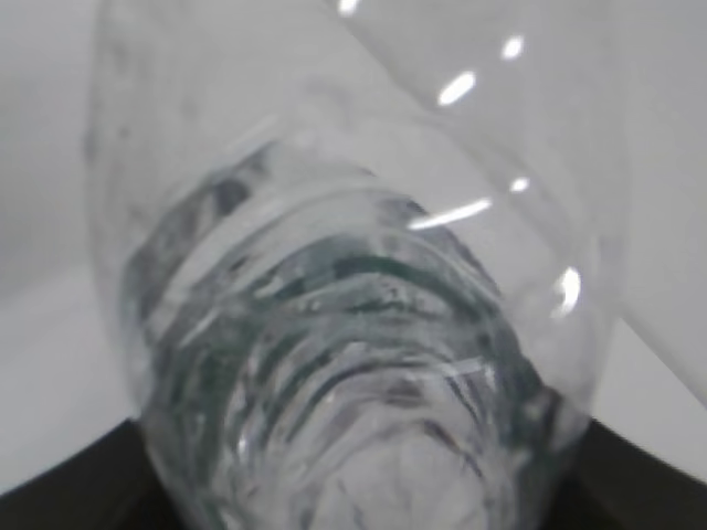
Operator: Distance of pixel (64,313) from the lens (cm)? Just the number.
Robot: 28.9
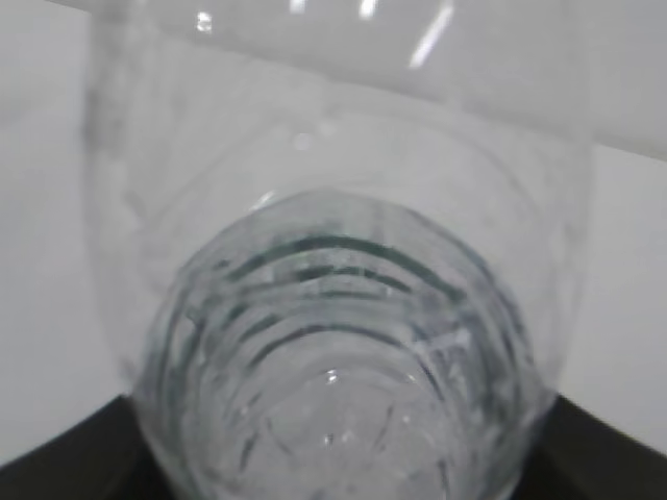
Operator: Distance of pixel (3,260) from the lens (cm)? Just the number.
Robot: 26.2
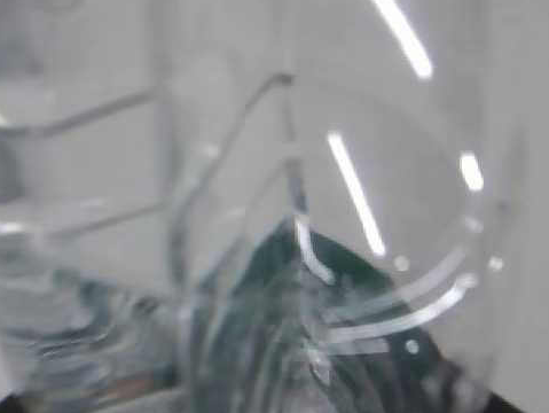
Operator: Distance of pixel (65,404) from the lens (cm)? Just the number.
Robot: 8.3
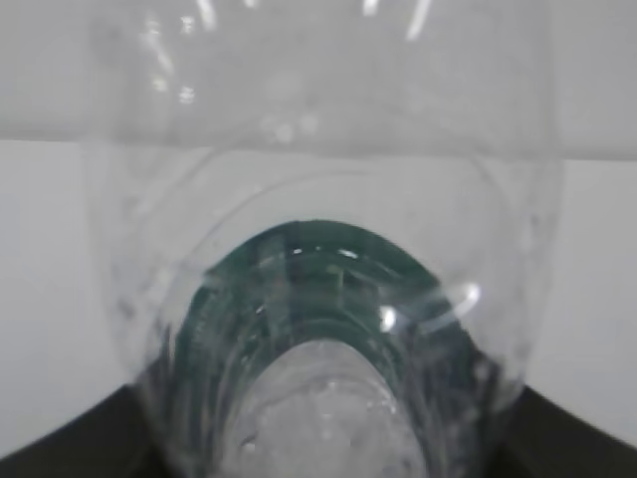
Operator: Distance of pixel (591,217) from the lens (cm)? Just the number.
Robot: 32.2
